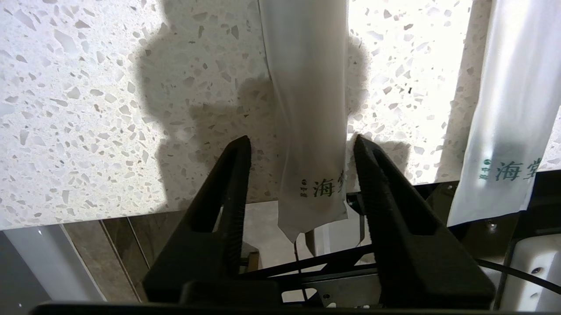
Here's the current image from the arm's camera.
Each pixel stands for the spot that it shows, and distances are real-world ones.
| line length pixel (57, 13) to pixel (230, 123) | 0.07 m |
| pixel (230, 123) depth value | 0.12 m |
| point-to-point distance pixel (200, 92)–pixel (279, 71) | 0.03 m |
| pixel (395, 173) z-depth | 0.11 m |
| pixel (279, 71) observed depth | 0.11 m |
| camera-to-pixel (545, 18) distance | 0.10 m |
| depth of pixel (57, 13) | 0.10 m |
